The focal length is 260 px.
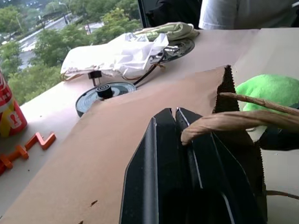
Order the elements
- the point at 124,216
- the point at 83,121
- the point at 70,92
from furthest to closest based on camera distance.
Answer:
the point at 70,92
the point at 83,121
the point at 124,216

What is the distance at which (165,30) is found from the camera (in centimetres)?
66.8

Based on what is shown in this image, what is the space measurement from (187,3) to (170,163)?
35.99 inches

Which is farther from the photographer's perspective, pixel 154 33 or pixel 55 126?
pixel 154 33

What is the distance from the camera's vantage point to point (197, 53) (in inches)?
23.36

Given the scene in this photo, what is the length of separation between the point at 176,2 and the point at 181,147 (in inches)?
35.52

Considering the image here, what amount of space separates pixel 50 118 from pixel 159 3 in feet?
1.994

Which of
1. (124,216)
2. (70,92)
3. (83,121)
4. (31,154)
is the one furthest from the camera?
(70,92)

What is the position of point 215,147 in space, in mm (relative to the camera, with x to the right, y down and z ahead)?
(18, 9, 67)

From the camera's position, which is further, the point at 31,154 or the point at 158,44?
the point at 158,44

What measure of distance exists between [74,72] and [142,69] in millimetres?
201

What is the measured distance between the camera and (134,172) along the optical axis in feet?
0.214

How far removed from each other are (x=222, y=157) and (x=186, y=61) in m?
0.522

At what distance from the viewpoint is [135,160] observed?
0.224 ft

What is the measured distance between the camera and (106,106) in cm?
24.9

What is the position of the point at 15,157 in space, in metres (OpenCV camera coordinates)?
(-0.207, 0.071, 0.393)

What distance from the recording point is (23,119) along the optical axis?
47.0cm

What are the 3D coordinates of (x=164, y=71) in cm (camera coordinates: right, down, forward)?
(3.2, -8.8, 54.5)

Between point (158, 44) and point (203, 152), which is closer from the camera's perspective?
point (203, 152)

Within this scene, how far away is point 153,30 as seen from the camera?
0.674 m

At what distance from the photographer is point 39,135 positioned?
426 millimetres

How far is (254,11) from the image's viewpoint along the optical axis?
83.3 cm

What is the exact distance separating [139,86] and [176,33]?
0.237m
